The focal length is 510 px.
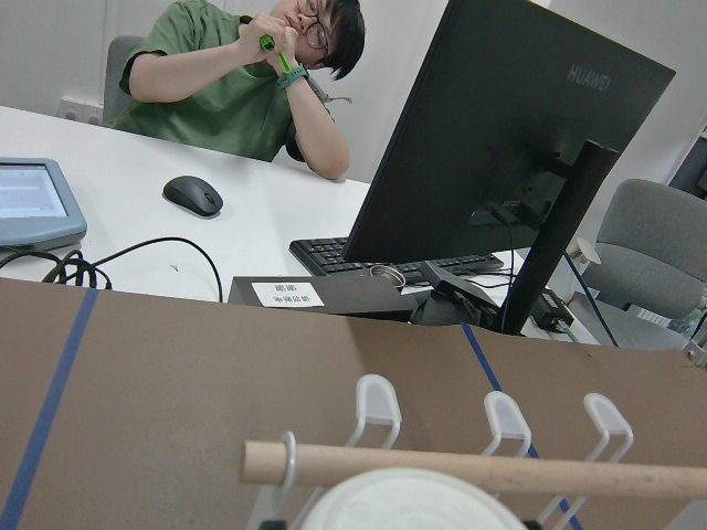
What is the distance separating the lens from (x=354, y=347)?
0.514 meters

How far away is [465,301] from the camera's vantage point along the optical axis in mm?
774

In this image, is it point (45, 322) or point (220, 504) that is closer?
point (220, 504)

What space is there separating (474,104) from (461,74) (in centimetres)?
4.5

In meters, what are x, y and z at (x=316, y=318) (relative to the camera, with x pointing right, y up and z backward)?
(-0.040, -0.058, -0.535)

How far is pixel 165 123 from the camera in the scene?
1.119 m

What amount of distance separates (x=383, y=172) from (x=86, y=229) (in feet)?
1.363

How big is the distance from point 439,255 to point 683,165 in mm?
1984

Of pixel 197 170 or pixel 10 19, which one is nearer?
pixel 197 170

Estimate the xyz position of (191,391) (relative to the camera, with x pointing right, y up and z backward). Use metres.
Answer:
(-0.129, -0.101, -0.403)

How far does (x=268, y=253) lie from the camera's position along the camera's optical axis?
2.699 feet

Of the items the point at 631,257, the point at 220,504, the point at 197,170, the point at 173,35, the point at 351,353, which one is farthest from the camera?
the point at 631,257

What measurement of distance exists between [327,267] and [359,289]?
0.134m

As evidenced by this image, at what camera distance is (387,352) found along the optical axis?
0.523 meters

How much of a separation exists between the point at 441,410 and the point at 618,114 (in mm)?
525

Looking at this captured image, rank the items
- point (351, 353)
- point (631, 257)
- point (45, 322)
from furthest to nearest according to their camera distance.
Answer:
point (631, 257)
point (351, 353)
point (45, 322)

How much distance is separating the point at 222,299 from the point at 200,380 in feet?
0.842

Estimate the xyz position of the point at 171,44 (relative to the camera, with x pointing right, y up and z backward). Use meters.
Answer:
(-0.389, 0.465, -1.083)

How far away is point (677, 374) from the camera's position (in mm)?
677

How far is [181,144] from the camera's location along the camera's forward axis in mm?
1088

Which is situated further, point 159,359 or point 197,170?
point 197,170

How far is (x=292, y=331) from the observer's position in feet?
1.653

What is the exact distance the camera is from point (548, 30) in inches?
21.03
